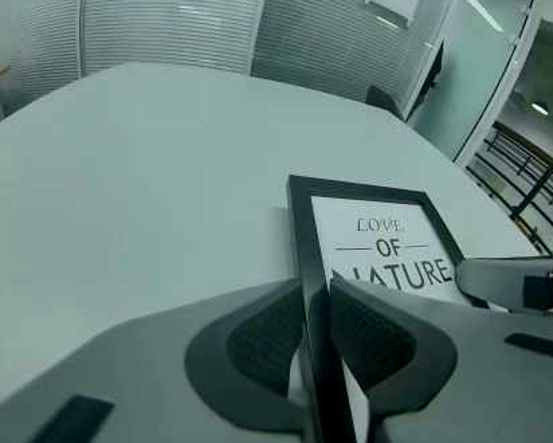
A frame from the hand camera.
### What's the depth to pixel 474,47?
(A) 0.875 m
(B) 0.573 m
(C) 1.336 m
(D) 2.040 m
A

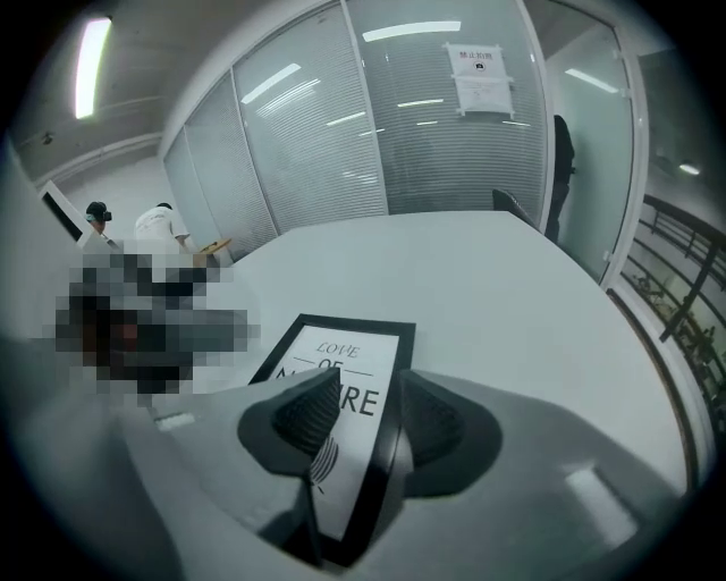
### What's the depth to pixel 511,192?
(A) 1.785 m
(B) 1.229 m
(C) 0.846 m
C

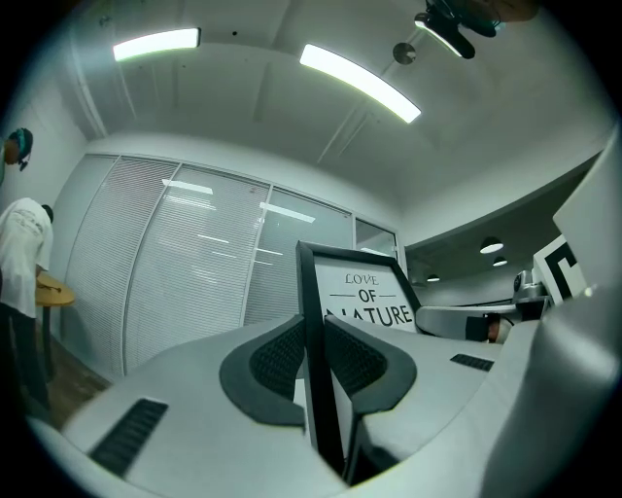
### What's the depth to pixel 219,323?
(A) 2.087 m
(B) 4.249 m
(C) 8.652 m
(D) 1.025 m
D

